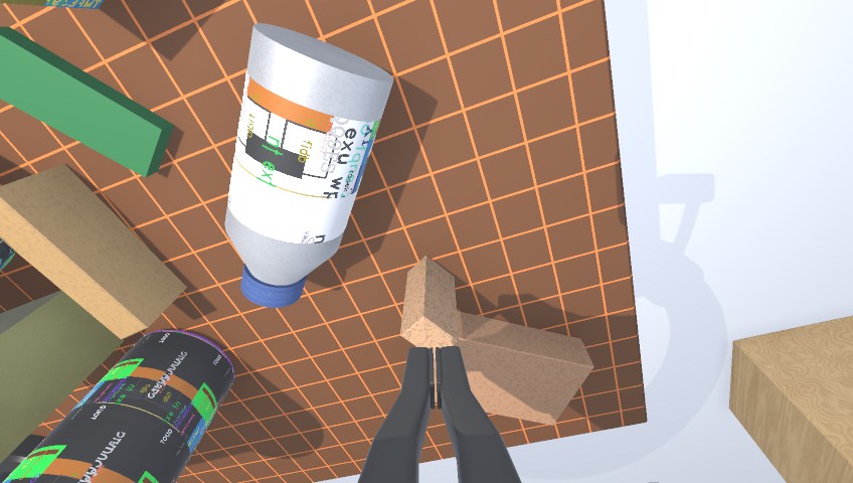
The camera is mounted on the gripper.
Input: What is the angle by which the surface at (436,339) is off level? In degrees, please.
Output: ~0 deg
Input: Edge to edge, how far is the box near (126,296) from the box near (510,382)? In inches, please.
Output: ~6 inches
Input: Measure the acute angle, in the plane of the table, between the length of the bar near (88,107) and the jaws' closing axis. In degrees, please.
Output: ~37 deg
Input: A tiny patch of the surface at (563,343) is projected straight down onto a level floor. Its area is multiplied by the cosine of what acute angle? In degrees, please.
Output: ~90 deg
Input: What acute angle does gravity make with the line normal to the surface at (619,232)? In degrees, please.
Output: ~0 deg
